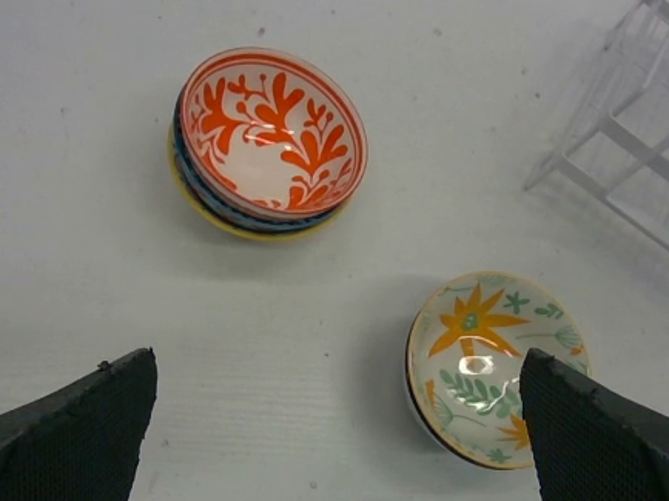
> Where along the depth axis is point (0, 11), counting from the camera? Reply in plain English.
The depth at point (0, 11) is 43.6 cm.
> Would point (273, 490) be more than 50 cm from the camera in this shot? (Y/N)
N
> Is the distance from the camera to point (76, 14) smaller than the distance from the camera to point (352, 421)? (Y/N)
N
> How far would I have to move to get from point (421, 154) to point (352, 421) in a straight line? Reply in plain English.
Measured point to point, point (421, 154) and point (352, 421) are 22.3 cm apart.
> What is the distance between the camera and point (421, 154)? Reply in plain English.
Point (421, 154) lies at roughly 49.0 cm from the camera.
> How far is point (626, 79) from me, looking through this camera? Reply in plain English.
Looking through the camera, point (626, 79) is about 59.8 cm away.
